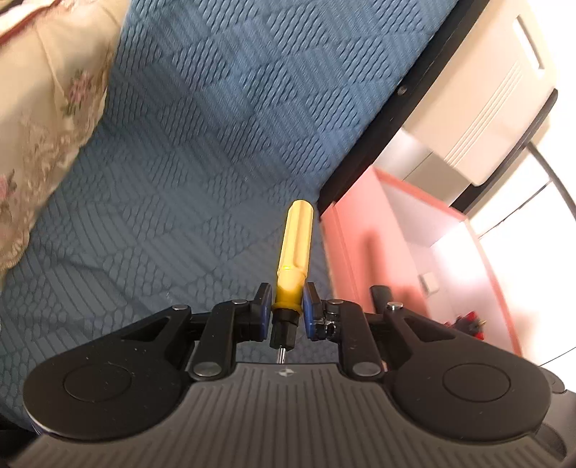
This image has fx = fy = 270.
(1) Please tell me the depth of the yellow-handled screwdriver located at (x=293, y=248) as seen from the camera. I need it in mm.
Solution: In camera coordinates, the yellow-handled screwdriver located at (x=293, y=248) has a depth of 149mm.
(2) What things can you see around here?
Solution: In view are a black gripper, a yellow and black screwdriver, a blue quilted cover, a floral cream fabric, an open pink box with a few items in it, and a pale hard-shell object with dark trim.
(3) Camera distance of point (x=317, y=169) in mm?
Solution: Point (x=317, y=169) lies at roughly 405mm from the camera.
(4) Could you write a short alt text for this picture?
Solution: A robot gripper holds a yellow and black tool above a blue quilted surface, beside an open pink box.
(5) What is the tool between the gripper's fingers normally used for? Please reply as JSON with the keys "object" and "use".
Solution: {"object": "screwdriver", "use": "tightening and loosening screws"}
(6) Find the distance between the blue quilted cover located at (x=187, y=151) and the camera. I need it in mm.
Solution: The depth of the blue quilted cover located at (x=187, y=151) is 349mm.
